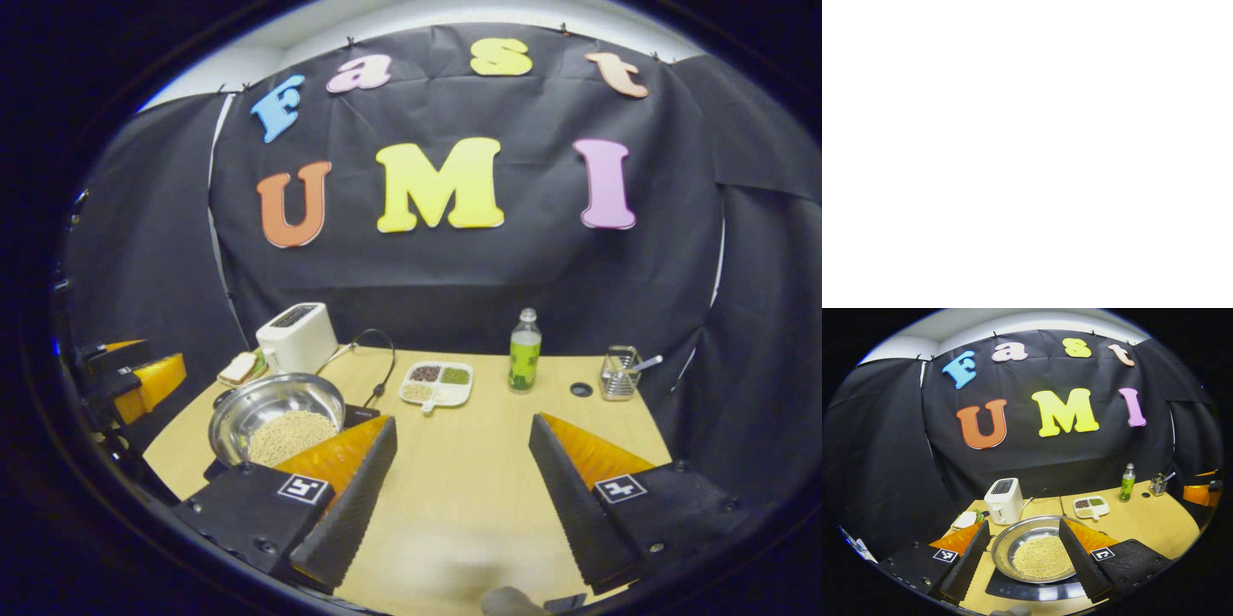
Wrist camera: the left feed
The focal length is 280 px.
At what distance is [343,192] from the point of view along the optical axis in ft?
2.404

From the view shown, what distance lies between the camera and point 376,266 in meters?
0.801

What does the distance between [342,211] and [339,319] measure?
39.2cm

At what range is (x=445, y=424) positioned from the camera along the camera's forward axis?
49.9 centimetres

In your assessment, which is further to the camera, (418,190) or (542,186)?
(418,190)

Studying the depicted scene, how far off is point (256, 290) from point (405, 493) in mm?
914

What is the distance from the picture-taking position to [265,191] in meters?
0.764

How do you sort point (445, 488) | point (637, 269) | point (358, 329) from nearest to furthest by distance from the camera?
1. point (445, 488)
2. point (637, 269)
3. point (358, 329)

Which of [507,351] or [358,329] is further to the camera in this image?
[358,329]

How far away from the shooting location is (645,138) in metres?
0.424

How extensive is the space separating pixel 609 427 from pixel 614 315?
436mm

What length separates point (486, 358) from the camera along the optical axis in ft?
2.311

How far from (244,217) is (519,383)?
103.7 centimetres

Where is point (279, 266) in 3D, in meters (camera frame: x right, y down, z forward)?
(-0.461, -0.162, 0.872)

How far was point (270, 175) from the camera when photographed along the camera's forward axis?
74.0 centimetres

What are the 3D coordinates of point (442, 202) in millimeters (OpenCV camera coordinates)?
(76, -334, 707)

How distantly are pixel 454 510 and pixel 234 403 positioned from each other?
455mm

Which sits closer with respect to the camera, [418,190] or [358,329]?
[418,190]

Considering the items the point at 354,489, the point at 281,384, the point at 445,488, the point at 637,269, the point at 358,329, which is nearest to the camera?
the point at 354,489

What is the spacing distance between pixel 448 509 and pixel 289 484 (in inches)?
14.79

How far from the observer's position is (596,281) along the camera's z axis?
64.7 cm

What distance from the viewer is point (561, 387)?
53.7 cm

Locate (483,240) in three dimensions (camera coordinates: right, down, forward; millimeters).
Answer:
(190, -208, 705)
